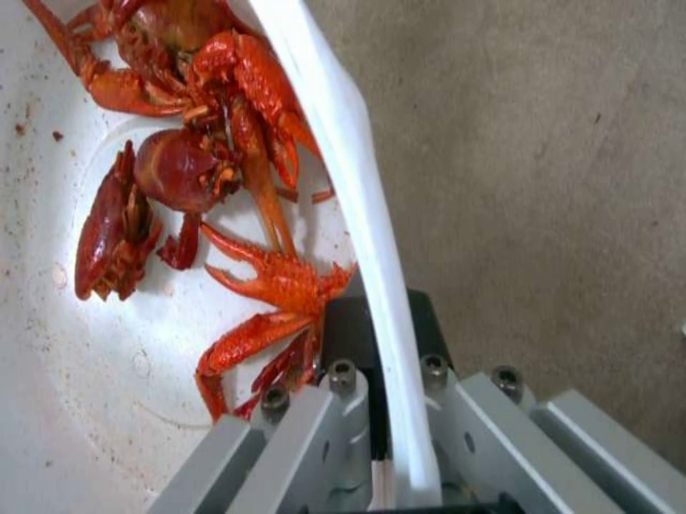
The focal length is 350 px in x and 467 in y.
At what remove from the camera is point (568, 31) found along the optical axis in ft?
1.869

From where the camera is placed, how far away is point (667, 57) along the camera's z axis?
529 mm

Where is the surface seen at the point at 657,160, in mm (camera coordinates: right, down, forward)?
(505, -124, 561)

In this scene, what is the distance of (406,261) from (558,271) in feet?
0.961

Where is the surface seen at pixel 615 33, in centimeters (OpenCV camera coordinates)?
(42.7, -27.1, 54.6)

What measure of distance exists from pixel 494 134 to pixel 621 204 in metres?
0.226

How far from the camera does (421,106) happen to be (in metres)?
0.689

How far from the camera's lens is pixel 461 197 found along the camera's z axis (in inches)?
27.55

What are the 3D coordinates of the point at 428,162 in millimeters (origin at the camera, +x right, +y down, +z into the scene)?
(171, -152, 710)

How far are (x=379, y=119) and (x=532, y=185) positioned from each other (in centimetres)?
30.9

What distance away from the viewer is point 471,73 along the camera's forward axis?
641 mm

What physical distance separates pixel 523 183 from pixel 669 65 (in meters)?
0.232

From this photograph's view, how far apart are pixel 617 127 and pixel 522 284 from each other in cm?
25.3

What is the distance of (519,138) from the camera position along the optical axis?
0.634 metres

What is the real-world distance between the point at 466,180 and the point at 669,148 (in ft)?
1.005

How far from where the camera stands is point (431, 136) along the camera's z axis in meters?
0.696

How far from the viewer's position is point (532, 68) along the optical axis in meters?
0.601

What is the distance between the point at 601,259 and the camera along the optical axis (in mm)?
627
